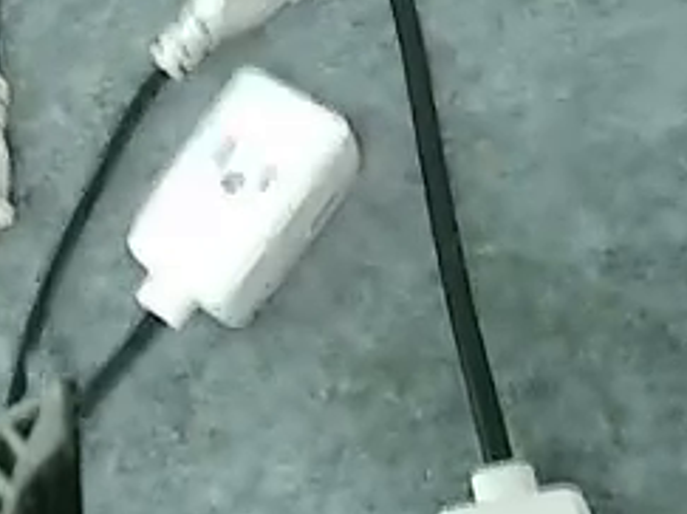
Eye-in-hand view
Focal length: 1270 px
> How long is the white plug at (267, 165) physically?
5.7 centimeters
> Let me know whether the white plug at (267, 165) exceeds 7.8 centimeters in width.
No
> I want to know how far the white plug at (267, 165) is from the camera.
27.2 centimeters
